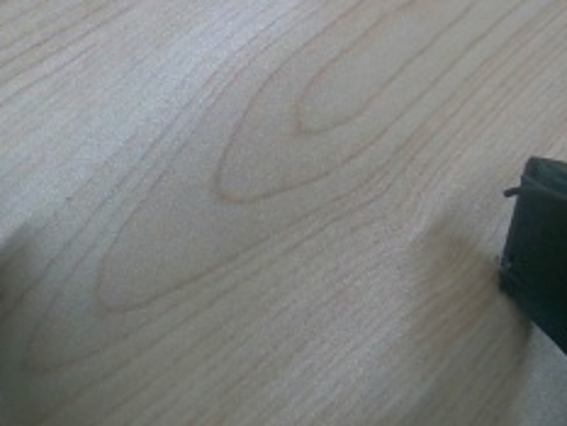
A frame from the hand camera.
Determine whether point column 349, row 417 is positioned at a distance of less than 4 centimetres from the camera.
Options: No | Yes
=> No
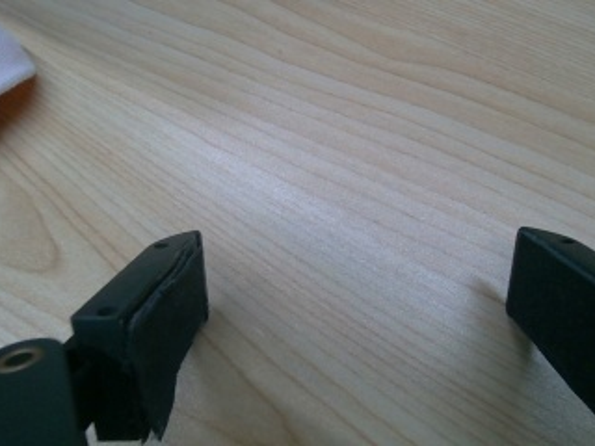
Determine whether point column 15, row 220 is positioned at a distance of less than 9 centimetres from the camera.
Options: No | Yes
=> No
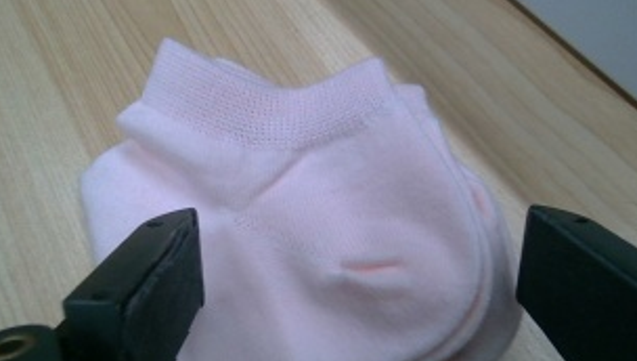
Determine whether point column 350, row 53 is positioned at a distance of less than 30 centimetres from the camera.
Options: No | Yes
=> Yes
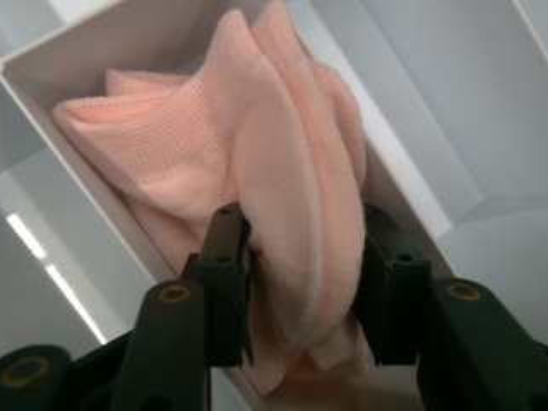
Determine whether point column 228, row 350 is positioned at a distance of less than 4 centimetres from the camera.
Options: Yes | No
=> No
